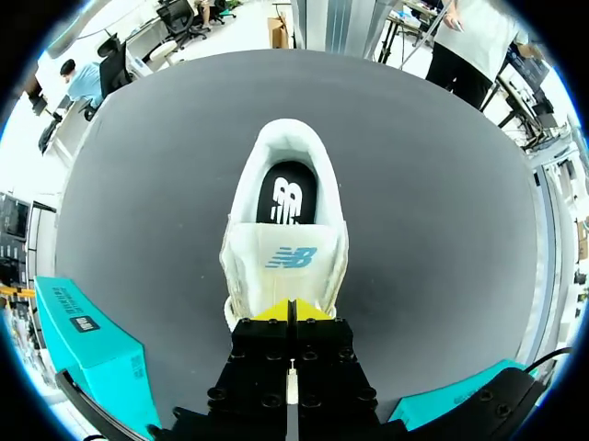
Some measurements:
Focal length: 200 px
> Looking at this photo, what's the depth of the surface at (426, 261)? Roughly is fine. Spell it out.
twenty-two centimetres
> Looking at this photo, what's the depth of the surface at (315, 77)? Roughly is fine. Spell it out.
twenty-nine centimetres
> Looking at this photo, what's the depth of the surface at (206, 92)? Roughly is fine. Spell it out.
twenty-nine centimetres
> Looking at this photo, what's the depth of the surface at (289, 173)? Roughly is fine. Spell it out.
nineteen centimetres
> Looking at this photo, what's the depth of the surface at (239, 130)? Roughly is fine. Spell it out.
twenty-seven centimetres
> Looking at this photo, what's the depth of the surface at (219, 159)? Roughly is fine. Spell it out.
twenty-six centimetres
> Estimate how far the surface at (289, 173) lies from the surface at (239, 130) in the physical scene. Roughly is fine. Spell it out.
fourteen centimetres
